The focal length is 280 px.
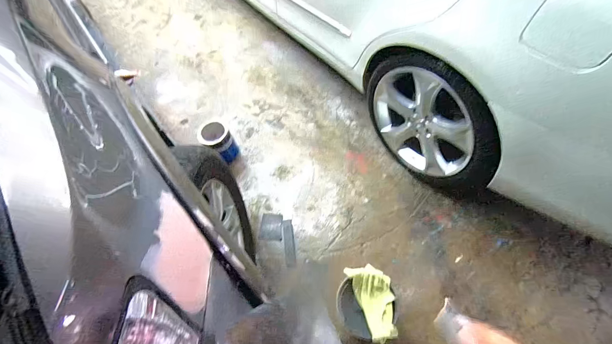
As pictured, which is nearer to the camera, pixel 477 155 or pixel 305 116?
pixel 477 155

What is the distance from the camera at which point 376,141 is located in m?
1.70

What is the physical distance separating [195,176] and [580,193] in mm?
1446

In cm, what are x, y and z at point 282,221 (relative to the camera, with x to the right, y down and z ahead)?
(-12.0, 25.2, 145.0)

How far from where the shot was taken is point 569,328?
121.2 cm

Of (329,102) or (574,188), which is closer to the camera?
(574,188)

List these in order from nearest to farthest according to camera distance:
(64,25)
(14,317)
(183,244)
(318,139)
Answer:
(14,317) → (183,244) → (64,25) → (318,139)

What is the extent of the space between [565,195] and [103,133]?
1.57 metres

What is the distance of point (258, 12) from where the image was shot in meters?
2.44

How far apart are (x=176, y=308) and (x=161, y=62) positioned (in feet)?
7.51

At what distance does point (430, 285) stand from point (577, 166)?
75.3 centimetres

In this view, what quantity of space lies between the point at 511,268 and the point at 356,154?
3.012 feet

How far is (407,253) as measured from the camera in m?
1.35

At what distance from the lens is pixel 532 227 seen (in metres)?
1.33

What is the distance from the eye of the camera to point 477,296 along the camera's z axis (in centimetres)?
126.8

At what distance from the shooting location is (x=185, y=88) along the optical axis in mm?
2083

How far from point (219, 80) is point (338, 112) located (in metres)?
0.93

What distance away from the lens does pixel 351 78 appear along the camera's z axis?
1562 millimetres

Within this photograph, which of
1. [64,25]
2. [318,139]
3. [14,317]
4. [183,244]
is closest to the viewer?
[14,317]

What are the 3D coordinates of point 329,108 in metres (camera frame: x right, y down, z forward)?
(0.153, -0.414, 1.861)

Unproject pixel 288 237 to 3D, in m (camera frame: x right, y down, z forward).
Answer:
(-0.086, 0.326, 1.413)

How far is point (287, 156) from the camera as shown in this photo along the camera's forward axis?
170.2cm

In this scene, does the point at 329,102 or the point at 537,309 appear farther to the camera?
the point at 329,102
